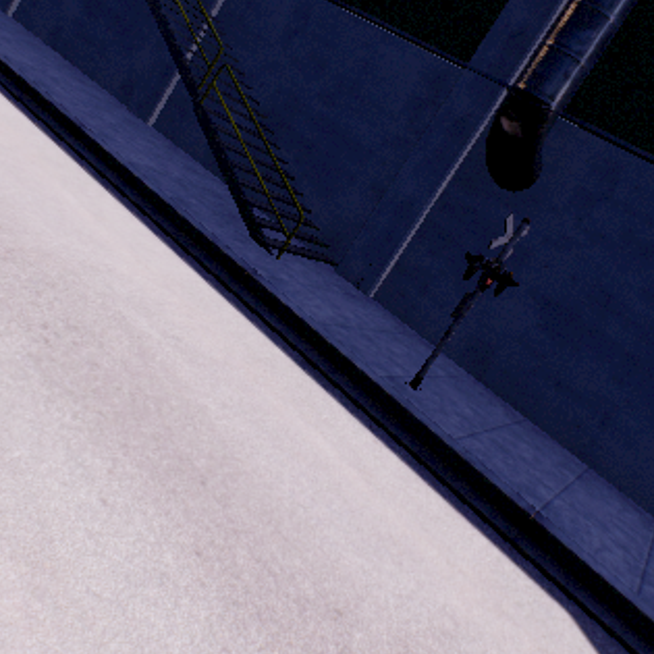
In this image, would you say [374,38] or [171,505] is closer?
[171,505]

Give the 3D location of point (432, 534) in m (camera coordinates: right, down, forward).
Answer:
(1.00, 1.91, 6.57)

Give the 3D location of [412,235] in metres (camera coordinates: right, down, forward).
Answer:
(1.73, -1.91, 13.32)

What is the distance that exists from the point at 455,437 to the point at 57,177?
662 centimetres

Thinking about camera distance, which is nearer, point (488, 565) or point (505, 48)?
point (488, 565)

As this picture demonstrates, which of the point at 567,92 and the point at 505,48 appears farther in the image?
the point at 505,48

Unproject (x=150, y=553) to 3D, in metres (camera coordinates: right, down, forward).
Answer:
(-1.05, 1.31, 4.14)

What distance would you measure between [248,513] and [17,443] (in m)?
1.70

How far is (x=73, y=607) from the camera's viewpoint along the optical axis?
11.5 feet

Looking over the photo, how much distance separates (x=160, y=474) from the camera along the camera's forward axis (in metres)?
4.86

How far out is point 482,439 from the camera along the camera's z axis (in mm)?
9355

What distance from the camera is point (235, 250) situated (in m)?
10.6

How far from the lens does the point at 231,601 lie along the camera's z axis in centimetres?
421

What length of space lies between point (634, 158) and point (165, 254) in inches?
323

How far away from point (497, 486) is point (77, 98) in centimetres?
1213

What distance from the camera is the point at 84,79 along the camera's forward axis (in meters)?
17.4

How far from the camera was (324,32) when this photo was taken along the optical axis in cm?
1461

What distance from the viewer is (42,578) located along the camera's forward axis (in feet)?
11.6

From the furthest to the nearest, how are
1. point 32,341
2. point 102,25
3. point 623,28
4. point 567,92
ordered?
point 102,25, point 623,28, point 567,92, point 32,341

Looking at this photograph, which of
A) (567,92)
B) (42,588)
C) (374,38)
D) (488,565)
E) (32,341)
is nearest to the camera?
(42,588)

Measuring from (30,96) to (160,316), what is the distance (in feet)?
26.2

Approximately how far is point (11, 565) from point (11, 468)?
2.37ft

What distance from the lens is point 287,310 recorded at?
30.9 feet
